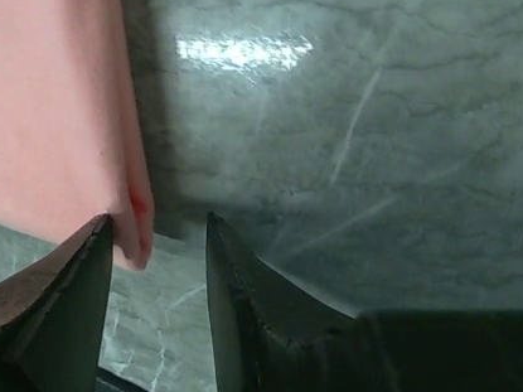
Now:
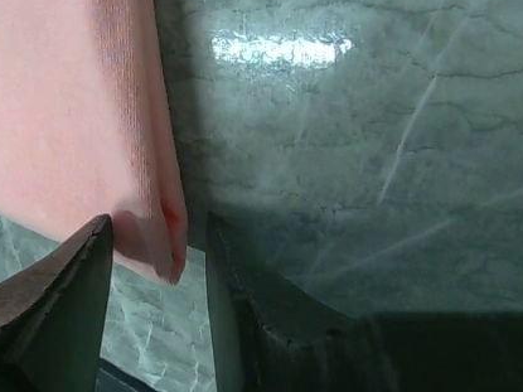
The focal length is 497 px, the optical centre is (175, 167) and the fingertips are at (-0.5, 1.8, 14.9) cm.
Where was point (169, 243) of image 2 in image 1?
[137, 231]
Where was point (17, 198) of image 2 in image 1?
out of view
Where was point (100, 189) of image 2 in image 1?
[69, 181]
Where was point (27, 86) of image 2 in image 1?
out of view
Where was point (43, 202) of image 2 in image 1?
[10, 196]
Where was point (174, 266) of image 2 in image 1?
[141, 254]
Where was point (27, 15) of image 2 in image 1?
out of view
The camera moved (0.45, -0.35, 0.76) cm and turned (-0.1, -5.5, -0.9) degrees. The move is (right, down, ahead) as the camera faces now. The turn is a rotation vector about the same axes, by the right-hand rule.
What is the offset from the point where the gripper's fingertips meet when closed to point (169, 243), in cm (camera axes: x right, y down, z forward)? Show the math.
Match in image 1: (137, 231)
Lens distortion: small
Corrected for the turn = (137, 231) rotated by (0.1, 5.5, 0.9) degrees = (184, 230)
Parallax in x = 184 - 169 = 15 px
Pixels from centre = 184 - 175 = 9 px
Depth = (focal length · move right - pixels from centre · move ahead) / parallax = (497 · 0.45 - 9 · 0.76) / 15 = (223.65 - 6.84) / 15 = 216.81 / 15 = 14.5 cm
Right of the camera = (x - centre x) · depth / focal length = (169 - 175) · 14.5 / 497 = -0.2 cm
Down from the camera = (y - centre y) · depth / focal length = (243 - 167) · 14.5 / 497 = 2.2 cm
Offset = (right, down, depth) - fingertips = (-0.2, 2.2, 14.5) - (-0.5, 1.8, 14.9) = (0.3, 0.4, -0.4) cm
Is that point where the fingertips would close? yes
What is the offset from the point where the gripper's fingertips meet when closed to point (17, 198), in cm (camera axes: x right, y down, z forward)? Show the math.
Match in image 1: out of view, so can't triangulate
Depth ≈ 19.5 cm
Right of the camera = (x - centre x) · depth / focal length = (17 - 175) · 19.5 / 497 = -6.2 cm
Down from the camera = (y - centre y) · depth / focal length = (198 - 167) · 19.5 / 497 = 1.2 cm
Offset = (right, down, depth) - fingertips = (-6.2, 1.2, 19.5) - (-0.5, 1.8, 14.9) = (-5.7, -0.6, 4.6) cm
Is that point where the fingertips would close? no
